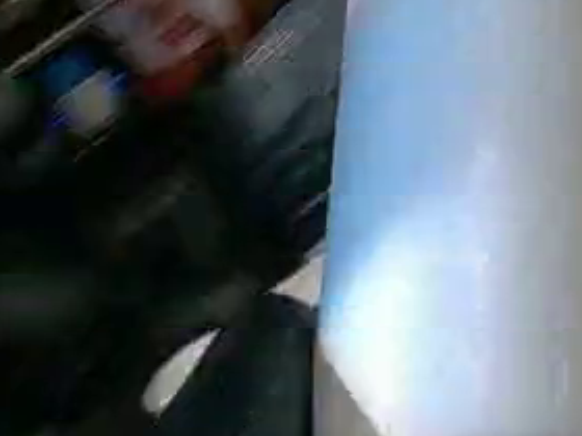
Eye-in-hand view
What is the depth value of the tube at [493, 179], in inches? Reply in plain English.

The tube at [493, 179] lies at roughly 3.2 in from the camera.

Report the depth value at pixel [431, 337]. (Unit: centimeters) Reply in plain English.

In this image, the depth of pixel [431, 337] is roughly 7.9 cm.

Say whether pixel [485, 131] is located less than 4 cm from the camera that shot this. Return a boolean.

False

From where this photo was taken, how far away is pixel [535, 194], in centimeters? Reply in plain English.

The distance between the lens and pixel [535, 194] is 8.1 cm.

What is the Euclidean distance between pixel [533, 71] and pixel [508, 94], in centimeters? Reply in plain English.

A string stretched from pixel [533, 71] to pixel [508, 94] would measure 0.4 cm.

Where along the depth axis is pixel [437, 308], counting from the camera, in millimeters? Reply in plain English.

Pixel [437, 308] lies at roughly 80 mm from the camera.

